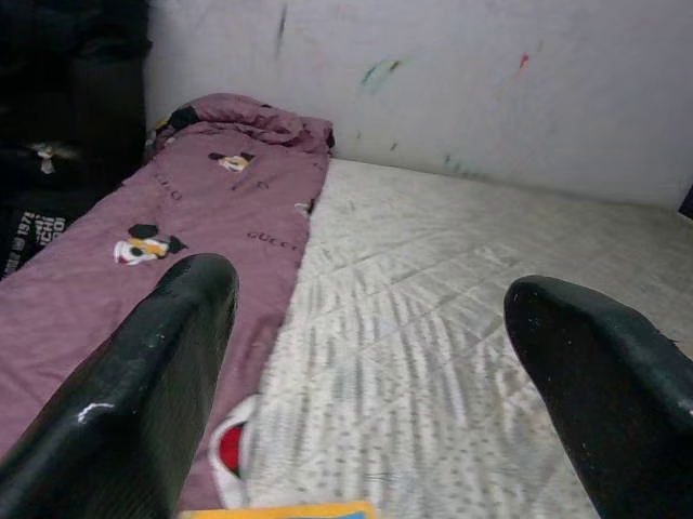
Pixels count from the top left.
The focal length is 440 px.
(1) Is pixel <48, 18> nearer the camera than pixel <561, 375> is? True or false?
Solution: false
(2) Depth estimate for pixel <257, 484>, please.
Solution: 43.3 cm
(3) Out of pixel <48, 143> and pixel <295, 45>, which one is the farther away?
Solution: pixel <295, 45>
